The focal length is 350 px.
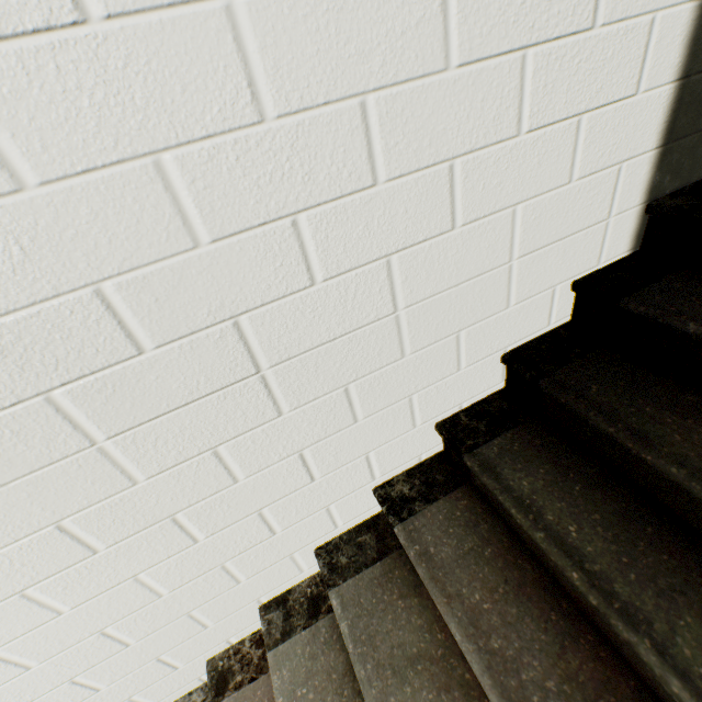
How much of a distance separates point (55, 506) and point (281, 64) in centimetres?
108

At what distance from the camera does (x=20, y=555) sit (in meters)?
0.87

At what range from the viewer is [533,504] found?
3.32ft

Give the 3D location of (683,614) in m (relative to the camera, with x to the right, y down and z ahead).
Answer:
(0.73, 0.58, 0.77)

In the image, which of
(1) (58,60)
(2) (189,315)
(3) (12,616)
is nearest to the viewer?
(1) (58,60)

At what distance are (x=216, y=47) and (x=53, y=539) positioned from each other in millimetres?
1146

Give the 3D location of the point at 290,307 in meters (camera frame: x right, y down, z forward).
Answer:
(-0.15, -0.10, 0.84)

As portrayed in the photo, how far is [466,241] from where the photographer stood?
96 cm

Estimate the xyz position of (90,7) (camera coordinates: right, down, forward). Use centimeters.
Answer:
(-36, -48, 49)

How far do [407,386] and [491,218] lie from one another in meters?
0.55

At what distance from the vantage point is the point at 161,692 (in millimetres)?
1456

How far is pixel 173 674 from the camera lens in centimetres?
142

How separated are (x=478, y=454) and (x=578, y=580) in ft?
1.32

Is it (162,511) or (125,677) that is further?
(125,677)

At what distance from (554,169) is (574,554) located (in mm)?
1016

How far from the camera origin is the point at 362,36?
635 millimetres

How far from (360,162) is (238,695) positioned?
1.90 metres

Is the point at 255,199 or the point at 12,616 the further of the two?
the point at 12,616

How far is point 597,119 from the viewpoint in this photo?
0.93 m

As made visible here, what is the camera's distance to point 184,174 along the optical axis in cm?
63

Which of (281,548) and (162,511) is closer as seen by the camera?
(162,511)

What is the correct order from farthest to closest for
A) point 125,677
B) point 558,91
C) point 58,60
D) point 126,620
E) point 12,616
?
point 125,677, point 126,620, point 12,616, point 558,91, point 58,60

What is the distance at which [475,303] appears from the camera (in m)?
1.09
